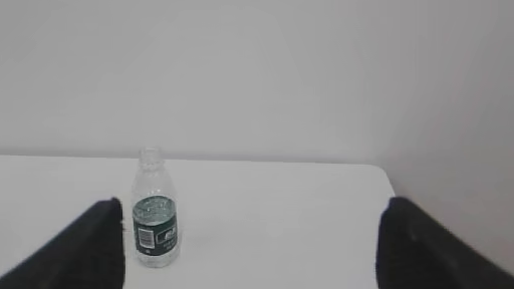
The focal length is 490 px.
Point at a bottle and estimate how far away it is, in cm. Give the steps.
Location: (156, 229)
Edges: (132, 209), (176, 205)
Size in pixels = sqrt((176 - 132)^2 + (209 - 205)^2) = 44 px
True size: about 5.8 cm
Distance = focal length * true size / size in pixels = 490 * 5.8 / 44 = 64.6 cm
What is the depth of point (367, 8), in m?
0.79
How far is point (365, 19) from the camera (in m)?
0.80
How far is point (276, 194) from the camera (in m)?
0.84
